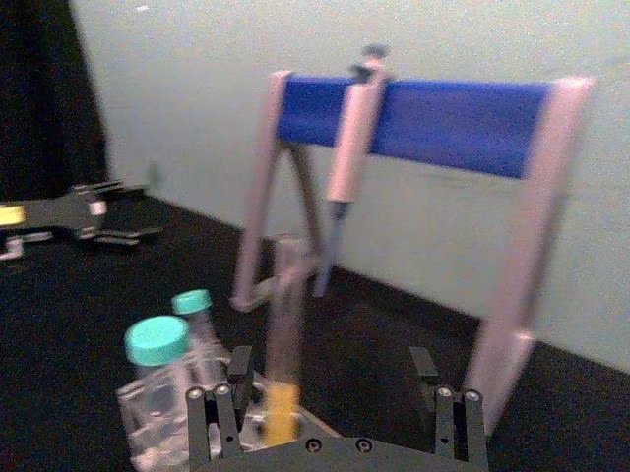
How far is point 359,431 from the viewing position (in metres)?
0.322

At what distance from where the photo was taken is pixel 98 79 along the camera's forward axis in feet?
2.903

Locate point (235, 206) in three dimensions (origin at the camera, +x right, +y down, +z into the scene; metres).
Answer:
(-0.142, -0.055, 0.721)

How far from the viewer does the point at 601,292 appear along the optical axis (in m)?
0.381

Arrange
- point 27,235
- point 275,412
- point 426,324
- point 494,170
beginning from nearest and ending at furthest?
point 275,412, point 494,170, point 27,235, point 426,324

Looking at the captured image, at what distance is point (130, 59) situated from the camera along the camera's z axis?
2.565 feet

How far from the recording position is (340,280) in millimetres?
550

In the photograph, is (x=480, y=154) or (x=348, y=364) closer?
(x=480, y=154)

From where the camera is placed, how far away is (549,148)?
0.866ft

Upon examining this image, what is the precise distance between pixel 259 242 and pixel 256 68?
11.41 inches

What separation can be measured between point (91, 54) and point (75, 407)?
83.1cm

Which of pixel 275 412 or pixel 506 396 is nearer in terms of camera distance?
pixel 275 412

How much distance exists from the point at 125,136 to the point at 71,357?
25.28 inches

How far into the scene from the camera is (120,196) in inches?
17.58

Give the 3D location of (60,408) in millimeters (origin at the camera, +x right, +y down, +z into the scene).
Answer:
(-219, 150, 334)

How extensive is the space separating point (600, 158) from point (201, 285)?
1.550 feet

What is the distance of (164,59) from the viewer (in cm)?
71.4

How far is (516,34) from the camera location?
1.193ft

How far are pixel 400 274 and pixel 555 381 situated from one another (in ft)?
0.705

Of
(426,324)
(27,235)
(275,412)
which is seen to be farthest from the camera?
(426,324)

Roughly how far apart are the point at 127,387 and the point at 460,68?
421 mm

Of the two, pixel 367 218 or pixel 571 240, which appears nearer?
pixel 571 240

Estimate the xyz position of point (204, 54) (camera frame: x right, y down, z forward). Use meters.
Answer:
(-0.181, -0.304, 0.644)
